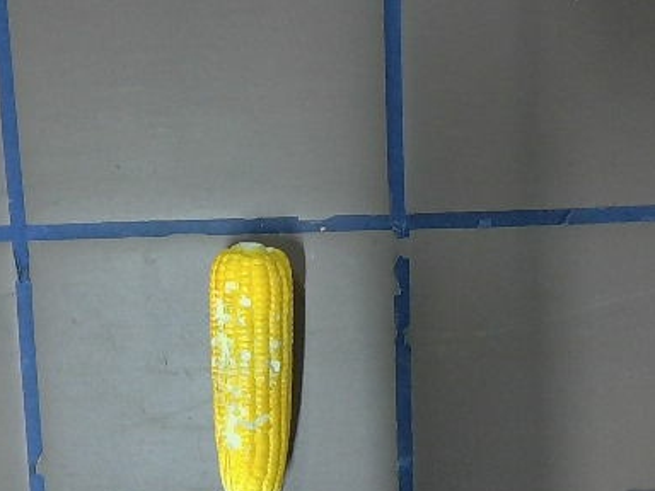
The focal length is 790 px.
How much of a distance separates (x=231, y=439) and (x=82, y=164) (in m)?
0.191

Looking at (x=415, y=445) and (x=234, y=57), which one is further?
(x=415, y=445)

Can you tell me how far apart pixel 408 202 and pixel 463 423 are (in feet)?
0.480

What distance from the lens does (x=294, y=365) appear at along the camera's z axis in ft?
1.655

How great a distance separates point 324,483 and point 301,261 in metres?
0.146

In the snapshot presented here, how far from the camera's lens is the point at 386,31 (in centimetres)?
47.5

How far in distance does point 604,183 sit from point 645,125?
0.042 meters

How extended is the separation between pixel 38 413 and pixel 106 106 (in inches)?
7.99

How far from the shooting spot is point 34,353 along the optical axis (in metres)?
0.505

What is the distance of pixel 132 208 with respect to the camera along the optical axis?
0.492 meters

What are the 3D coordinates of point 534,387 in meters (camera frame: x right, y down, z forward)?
(0.131, 0.090, 0.504)

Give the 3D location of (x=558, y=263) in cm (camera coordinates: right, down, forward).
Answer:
(14.3, 1.1, 49.3)

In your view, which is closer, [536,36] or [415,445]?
[536,36]

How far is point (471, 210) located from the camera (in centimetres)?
49.0

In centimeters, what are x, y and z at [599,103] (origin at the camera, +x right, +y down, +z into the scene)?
(16.4, -8.6, 47.9)

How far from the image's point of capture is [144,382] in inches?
19.97

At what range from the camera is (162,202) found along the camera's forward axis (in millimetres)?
491

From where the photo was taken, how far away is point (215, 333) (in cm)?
45.9

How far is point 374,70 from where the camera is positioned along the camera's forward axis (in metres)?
0.479

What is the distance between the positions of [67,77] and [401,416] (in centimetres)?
29.8
